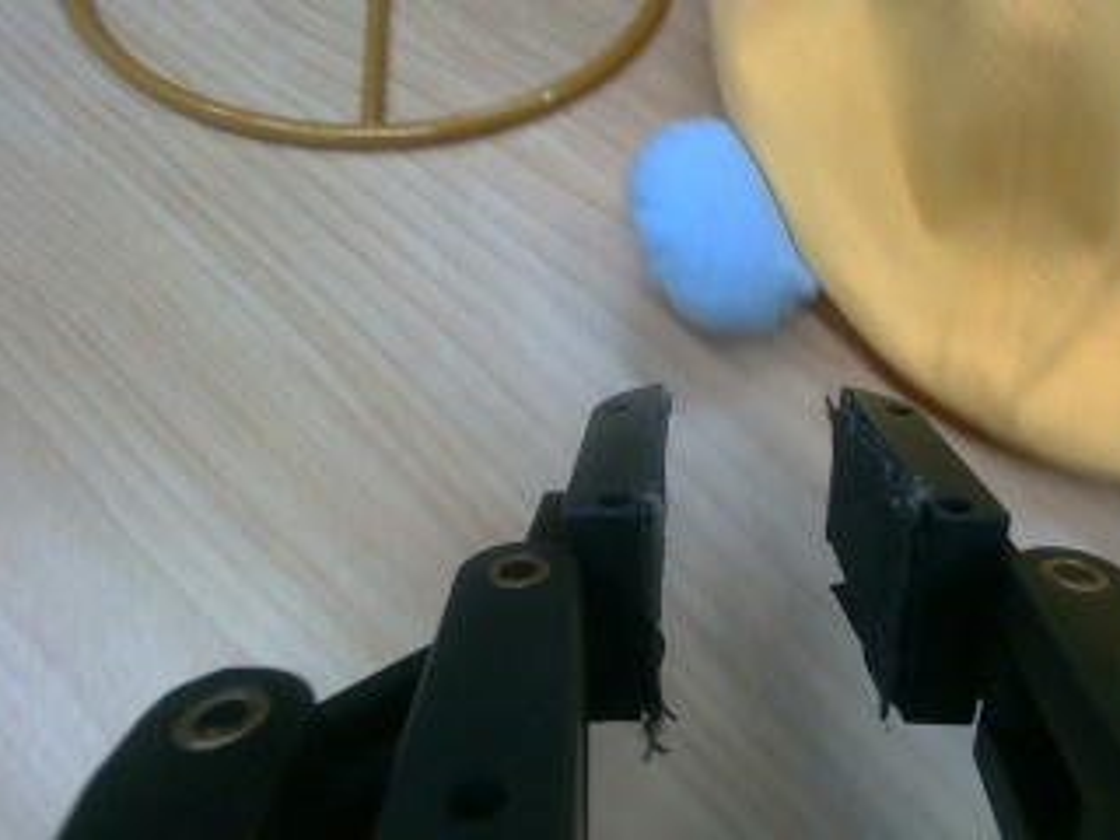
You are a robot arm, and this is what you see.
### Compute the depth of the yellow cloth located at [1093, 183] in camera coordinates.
13.2cm

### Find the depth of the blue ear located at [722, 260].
14.1cm

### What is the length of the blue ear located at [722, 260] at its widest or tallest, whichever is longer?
4.2cm

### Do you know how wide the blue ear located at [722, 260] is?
2.7cm

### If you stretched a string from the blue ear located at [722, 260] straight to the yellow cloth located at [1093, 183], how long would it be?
6.6cm

